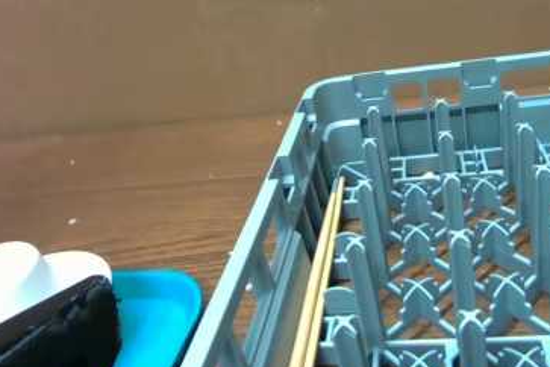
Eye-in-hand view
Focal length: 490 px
- fingertips to the teal tray located at (161, 307): 0.323 meters
- the pale wooden stick located at (329, 225) lateral position vs fingertips: left: 0.017 meters
- fingers to the pale wooden stick located at (329, 225) forward along the tool axis: 0.232 meters
